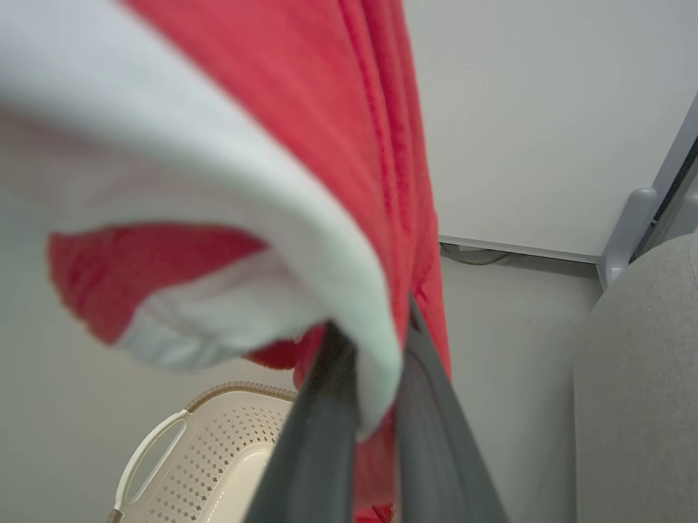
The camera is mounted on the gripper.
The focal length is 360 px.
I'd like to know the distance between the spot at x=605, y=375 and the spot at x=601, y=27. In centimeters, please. Roughly 44.2 centimeters.
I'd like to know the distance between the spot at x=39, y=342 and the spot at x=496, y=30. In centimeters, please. Roughly 101.6 centimeters.
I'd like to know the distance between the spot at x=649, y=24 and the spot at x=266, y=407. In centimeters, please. Roughly 70.0 centimeters.
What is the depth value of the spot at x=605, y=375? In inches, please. Close to 13.9 inches.
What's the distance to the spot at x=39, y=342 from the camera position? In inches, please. Around 29.8 inches.
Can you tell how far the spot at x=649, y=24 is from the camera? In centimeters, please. That's 40.1 centimeters.
